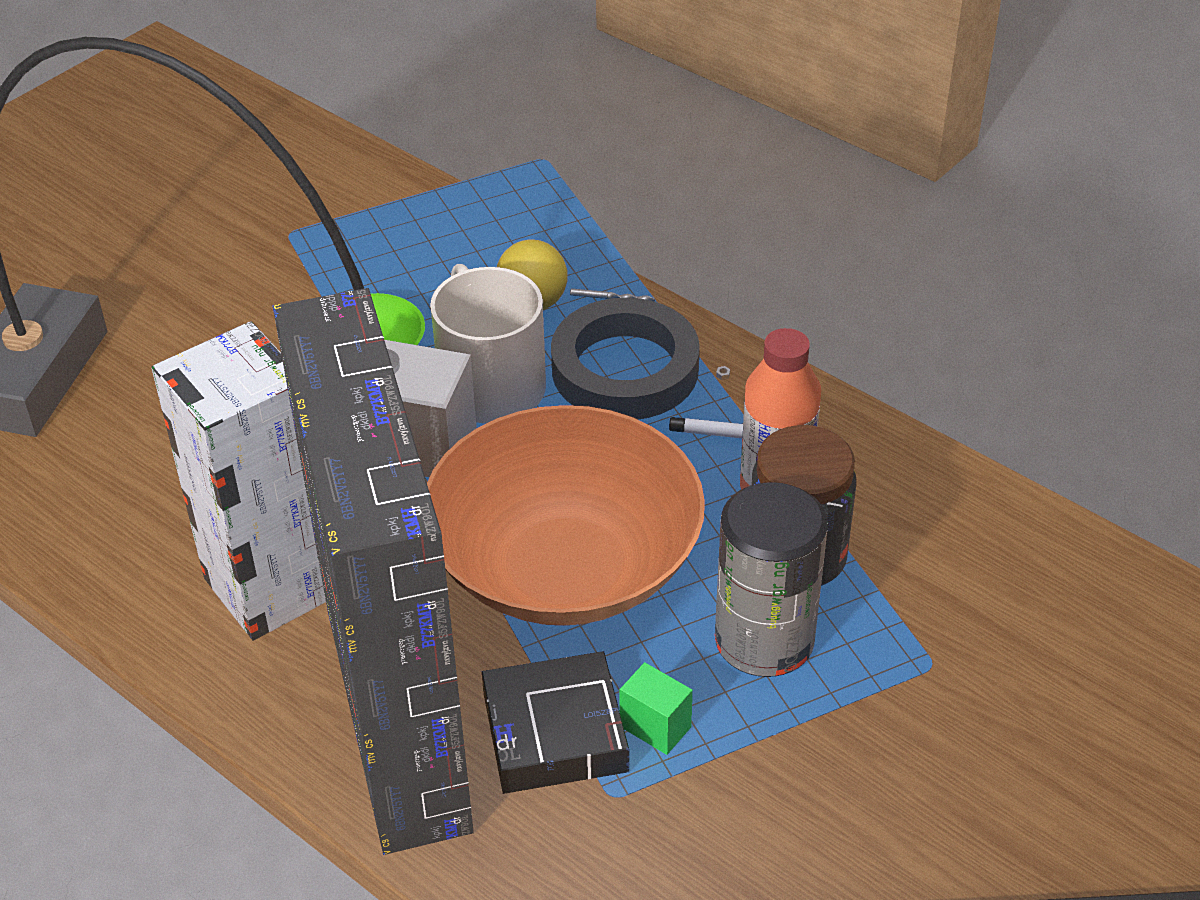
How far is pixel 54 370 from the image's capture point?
1.375 meters

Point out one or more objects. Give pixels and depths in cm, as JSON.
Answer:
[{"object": "box", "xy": [555, 722], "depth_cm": 114.7}]

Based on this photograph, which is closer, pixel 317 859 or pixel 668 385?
pixel 668 385

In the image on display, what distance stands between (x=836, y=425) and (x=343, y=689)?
0.420m

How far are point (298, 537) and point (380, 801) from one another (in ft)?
0.671

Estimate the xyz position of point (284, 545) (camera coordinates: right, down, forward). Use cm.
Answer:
(-20.4, 6.2, 119.3)

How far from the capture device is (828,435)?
1220 millimetres

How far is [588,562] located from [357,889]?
0.805 m

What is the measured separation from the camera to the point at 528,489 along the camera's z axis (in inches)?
51.32

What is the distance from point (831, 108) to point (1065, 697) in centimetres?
177.8

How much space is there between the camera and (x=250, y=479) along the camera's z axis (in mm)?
1138

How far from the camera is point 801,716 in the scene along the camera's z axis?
1181mm

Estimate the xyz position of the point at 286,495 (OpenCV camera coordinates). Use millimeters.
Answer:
(-198, 29, 1166)

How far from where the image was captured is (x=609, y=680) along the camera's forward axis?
1.170 m

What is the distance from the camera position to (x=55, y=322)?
1397 mm

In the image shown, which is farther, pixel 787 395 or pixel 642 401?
pixel 642 401

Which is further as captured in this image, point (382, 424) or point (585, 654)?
point (585, 654)

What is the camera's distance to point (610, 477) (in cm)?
130.2
